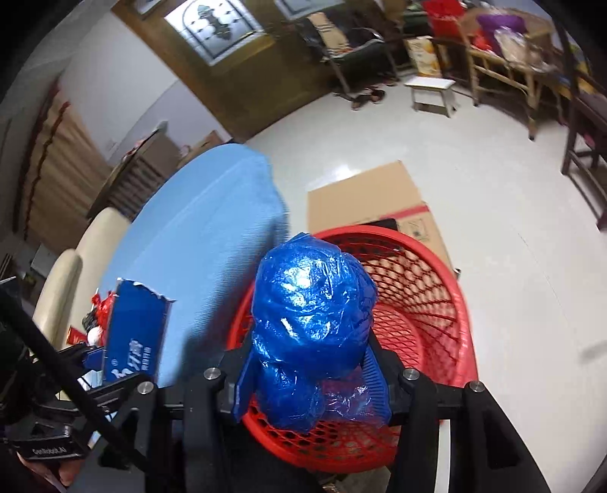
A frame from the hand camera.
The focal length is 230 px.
The spot at (480, 282) appears at a camera distance of 0.61 meters.
The camera sees the crumpled blue plastic bag @ (311, 303) at a depth of 0.09 meters.
The distance between the lens and the box @ (133, 334) is 0.11 meters.
The box @ (133, 334) lies at a distance from the crumpled blue plastic bag @ (311, 303) of about 0.11 meters.
Along the camera's viewing axis, the spot at (215, 121) is 2.04 meters out.
